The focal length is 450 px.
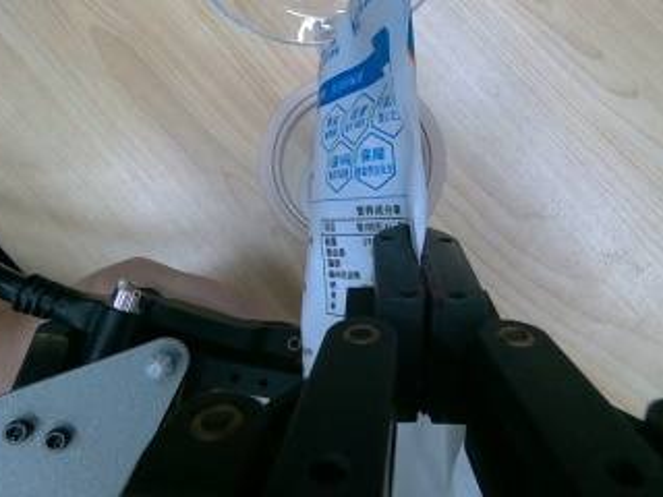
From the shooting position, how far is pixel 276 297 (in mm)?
287

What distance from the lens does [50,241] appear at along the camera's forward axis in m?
0.303

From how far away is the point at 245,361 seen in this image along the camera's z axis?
0.161m

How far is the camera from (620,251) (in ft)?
0.860

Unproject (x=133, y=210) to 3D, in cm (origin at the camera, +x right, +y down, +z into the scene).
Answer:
(-12.4, -2.4, 29.7)

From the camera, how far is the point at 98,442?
0.389ft

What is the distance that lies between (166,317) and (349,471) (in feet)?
0.379

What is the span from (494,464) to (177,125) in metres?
0.281

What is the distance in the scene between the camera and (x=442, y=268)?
0.092 m

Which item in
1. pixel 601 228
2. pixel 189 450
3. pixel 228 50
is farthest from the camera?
pixel 228 50

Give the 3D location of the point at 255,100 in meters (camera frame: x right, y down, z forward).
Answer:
(-0.047, -0.093, 0.289)

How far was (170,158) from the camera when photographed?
0.295m

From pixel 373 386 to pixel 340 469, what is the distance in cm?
1.4

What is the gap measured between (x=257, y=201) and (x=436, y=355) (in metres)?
0.222

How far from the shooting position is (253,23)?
0.949ft

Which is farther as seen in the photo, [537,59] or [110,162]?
[110,162]

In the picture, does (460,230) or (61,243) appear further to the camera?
(61,243)
